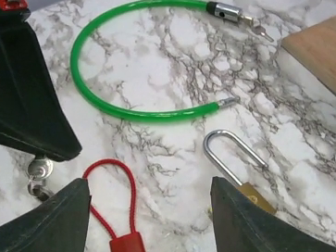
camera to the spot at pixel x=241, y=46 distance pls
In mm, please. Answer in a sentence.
The z-distance from the camera to the spot at pixel x=241, y=46 is 554 mm.

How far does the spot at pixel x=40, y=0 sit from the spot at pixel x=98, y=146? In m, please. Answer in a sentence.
Between the spot at pixel x=98, y=146 and the spot at pixel x=40, y=0, the distance is 0.389 m.

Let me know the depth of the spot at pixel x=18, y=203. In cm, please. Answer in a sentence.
The spot at pixel x=18, y=203 lies at roughly 41.9 cm from the camera.

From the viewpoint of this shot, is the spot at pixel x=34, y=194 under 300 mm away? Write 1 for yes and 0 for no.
0

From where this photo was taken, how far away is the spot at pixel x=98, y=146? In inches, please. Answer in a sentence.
The z-distance from the camera to the spot at pixel x=98, y=146 is 18.1 in.

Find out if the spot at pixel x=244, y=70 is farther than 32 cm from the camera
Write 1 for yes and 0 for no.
1

